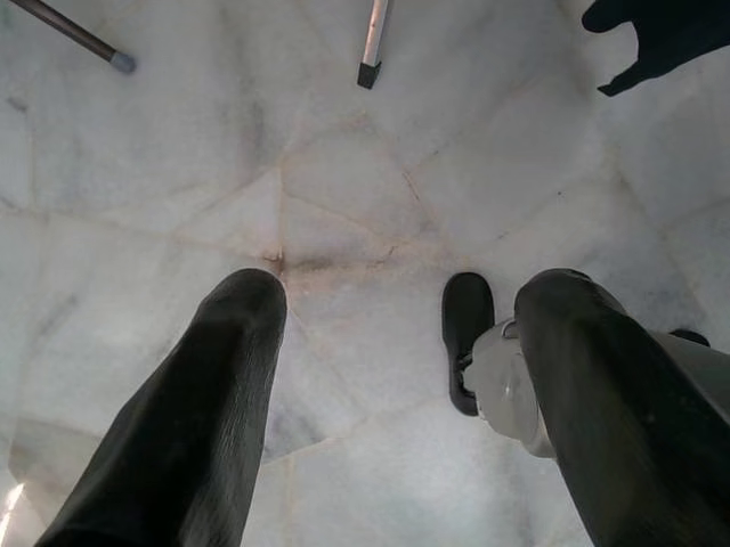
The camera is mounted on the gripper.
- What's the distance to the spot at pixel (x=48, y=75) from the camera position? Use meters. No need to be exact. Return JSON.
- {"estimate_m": 0.66}
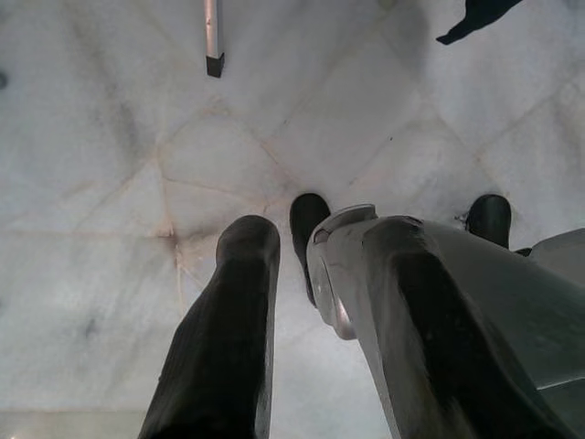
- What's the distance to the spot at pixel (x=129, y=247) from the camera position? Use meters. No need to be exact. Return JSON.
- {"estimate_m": 0.60}
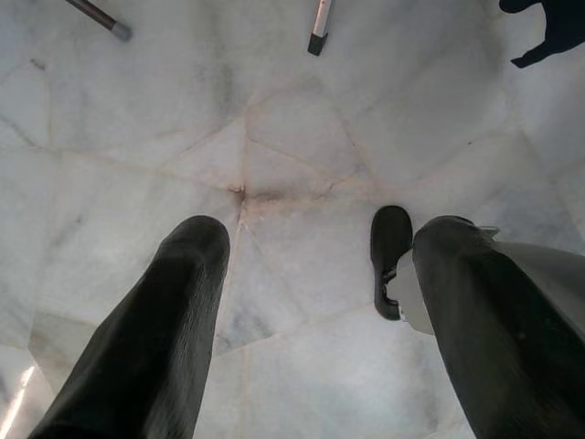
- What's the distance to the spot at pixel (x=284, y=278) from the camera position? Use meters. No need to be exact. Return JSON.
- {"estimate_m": 0.65}
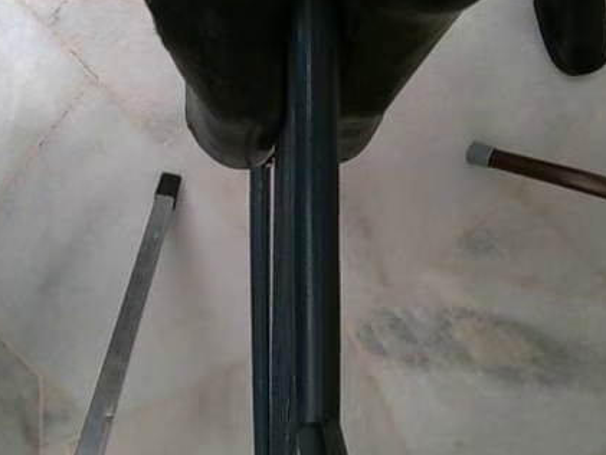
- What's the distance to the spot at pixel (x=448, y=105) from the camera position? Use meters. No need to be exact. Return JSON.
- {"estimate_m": 0.63}
